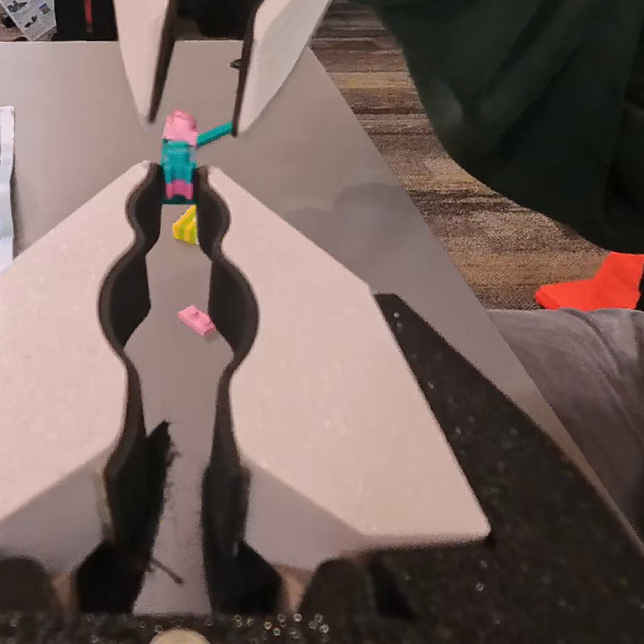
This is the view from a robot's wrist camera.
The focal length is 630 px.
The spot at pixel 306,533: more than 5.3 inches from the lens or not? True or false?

false

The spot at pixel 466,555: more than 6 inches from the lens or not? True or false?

false

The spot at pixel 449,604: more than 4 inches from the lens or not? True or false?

false

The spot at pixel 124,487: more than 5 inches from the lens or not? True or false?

true

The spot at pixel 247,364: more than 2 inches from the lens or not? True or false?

true

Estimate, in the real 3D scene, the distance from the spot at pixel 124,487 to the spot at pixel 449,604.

Just about 6.0 inches.

